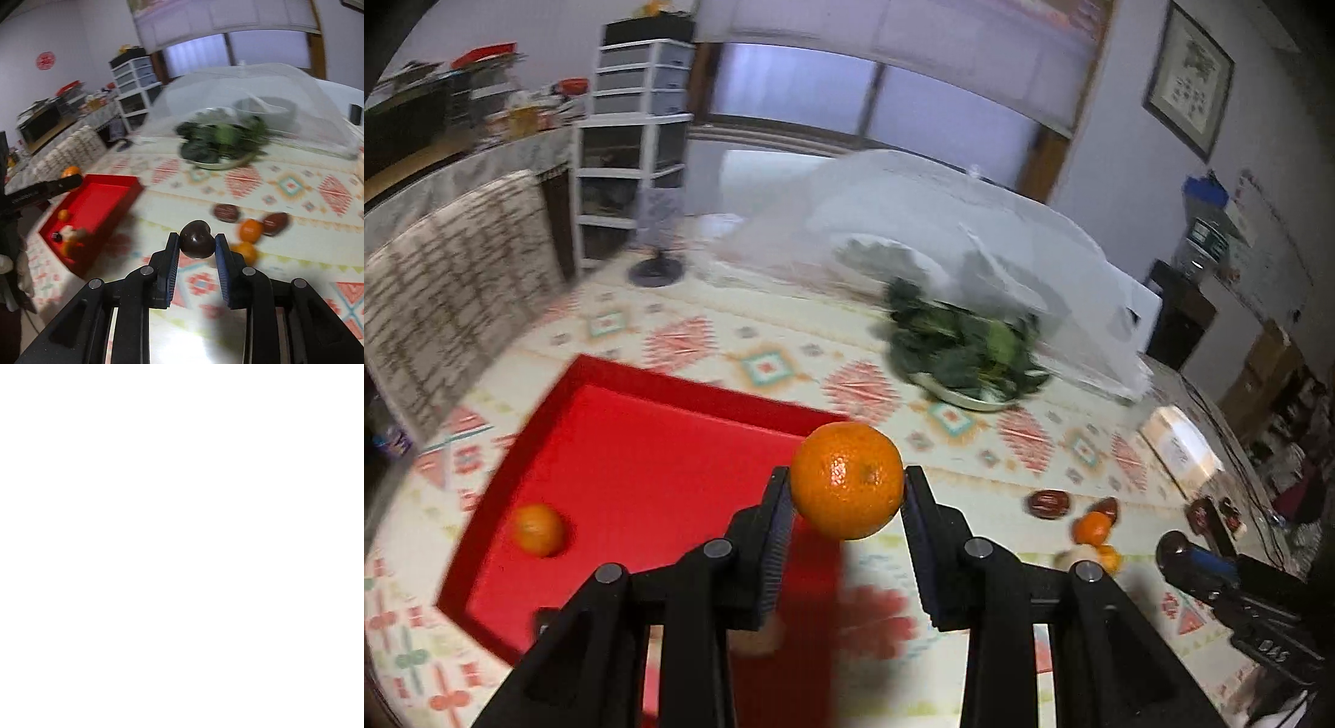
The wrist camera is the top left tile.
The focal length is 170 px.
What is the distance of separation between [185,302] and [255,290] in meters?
0.15

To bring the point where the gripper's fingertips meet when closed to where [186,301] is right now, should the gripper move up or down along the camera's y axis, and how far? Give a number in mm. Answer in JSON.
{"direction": "down", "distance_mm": 99}

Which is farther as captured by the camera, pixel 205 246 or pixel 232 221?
pixel 232 221

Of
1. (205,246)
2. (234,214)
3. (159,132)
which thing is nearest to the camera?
(205,246)

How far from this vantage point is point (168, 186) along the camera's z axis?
14.19 inches

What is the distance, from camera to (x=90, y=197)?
0.42 meters

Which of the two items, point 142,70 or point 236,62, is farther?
point 142,70

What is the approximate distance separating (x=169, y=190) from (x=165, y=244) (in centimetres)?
12.7

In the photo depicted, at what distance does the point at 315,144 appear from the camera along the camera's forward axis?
30.7cm

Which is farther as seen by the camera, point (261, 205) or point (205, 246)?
point (261, 205)

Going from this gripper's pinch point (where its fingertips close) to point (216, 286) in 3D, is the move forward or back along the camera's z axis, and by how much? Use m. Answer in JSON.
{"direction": "forward", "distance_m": 0.053}

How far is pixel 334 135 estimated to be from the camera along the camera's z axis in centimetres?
26.8

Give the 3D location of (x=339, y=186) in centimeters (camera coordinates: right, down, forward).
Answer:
(29.3, 0.2, 22.1)

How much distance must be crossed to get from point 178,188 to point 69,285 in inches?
11.50

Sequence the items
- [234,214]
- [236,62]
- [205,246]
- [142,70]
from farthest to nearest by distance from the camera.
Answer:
[142,70], [236,62], [234,214], [205,246]

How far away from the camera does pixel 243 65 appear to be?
0.40 meters

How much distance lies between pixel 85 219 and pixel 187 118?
433 millimetres

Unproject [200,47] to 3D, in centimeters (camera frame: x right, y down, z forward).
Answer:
(14.0, -123.6, 122.0)

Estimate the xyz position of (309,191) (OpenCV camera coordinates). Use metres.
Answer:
(0.221, 0.014, 0.239)

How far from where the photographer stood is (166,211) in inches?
11.95

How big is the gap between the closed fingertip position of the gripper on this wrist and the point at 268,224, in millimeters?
122

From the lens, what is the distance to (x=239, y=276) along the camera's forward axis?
7.0 cm

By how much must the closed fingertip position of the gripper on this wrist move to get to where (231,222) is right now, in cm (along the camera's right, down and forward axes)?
(6.2, 1.5, 12.0)

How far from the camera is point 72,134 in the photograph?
0.72 m

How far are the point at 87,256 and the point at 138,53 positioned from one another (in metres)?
1.65

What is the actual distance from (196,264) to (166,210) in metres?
0.12

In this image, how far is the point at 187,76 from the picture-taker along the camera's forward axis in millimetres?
500
